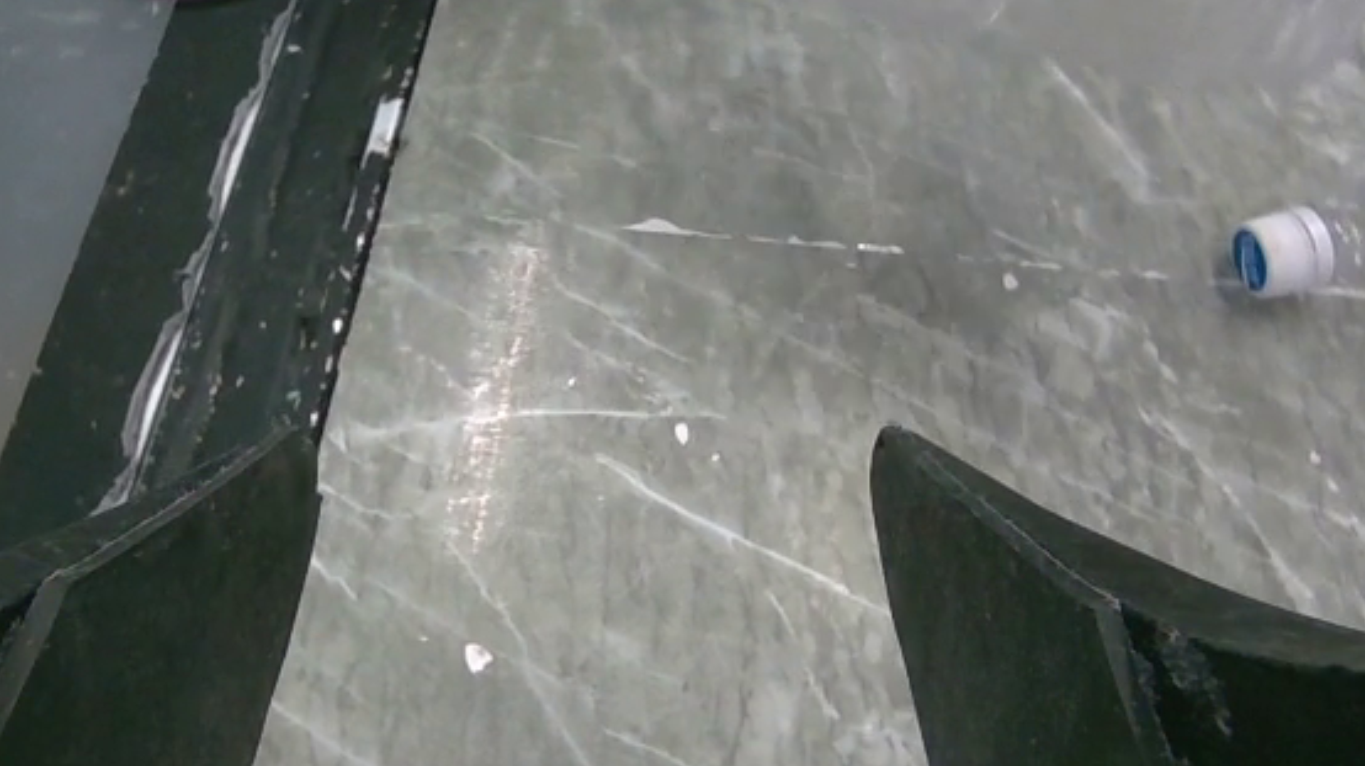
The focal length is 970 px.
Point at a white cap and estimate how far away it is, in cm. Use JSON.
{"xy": [1282, 249], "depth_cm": 34.7}
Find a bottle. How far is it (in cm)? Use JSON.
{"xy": [1336, 242], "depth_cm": 34.6}
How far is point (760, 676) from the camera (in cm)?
32.1
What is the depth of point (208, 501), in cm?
11.4
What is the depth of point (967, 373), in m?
0.362
